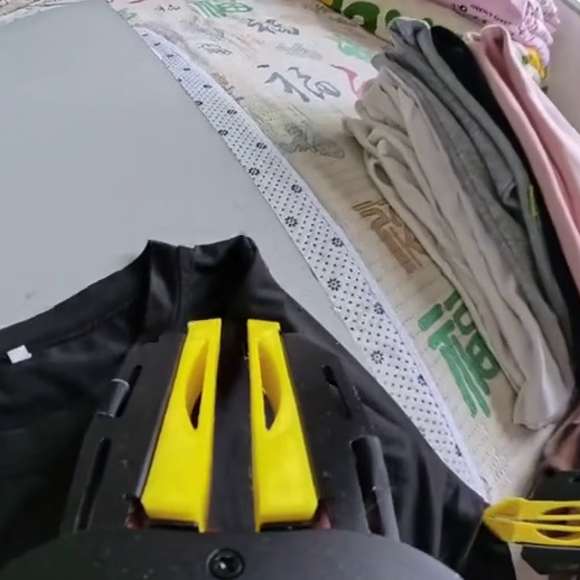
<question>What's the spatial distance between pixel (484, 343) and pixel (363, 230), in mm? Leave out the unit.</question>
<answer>164</answer>
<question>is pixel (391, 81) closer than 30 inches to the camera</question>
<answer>yes</answer>
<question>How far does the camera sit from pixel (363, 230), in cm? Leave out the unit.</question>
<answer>29.1</answer>
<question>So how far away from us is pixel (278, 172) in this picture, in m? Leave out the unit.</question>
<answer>0.291</answer>
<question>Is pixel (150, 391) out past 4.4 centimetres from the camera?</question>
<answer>yes</answer>
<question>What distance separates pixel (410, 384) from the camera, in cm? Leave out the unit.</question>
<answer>22.8</answer>
